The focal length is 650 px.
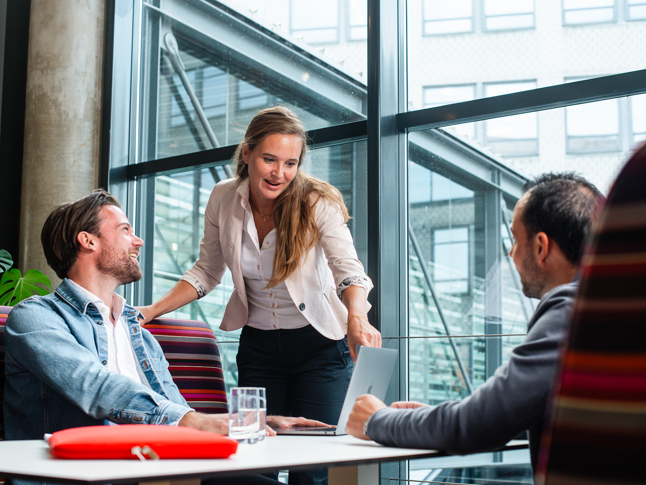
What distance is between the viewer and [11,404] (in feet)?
5.13

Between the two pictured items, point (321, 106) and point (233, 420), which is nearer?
point (233, 420)

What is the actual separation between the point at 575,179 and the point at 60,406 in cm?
121

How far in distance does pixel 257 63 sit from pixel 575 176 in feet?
9.26

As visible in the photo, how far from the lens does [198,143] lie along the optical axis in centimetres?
388

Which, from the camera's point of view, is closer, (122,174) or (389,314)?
(389,314)

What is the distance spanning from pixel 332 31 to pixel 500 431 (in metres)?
2.82

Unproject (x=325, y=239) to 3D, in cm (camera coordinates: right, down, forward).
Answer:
(1, -1, 220)

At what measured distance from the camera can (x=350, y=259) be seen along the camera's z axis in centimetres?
213

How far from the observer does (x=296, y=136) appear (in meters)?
2.20

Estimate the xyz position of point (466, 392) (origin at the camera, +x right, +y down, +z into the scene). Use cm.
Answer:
(64, 67, 289)

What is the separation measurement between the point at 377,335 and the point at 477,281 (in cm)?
113

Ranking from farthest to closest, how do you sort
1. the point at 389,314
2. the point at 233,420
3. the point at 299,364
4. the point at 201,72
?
the point at 201,72, the point at 389,314, the point at 299,364, the point at 233,420

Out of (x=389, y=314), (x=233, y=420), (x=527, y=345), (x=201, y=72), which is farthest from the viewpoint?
(x=201, y=72)

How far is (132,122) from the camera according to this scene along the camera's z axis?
4.12 m

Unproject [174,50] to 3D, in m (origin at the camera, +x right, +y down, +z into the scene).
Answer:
(-0.92, -1.19, 4.05)

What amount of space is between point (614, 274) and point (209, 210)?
2.06 metres

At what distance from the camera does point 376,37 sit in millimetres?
3076

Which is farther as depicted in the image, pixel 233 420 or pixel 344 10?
pixel 344 10

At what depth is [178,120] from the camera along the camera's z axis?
398cm

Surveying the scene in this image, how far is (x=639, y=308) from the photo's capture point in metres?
0.43

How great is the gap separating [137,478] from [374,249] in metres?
2.25

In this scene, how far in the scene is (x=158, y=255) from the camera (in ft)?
12.9
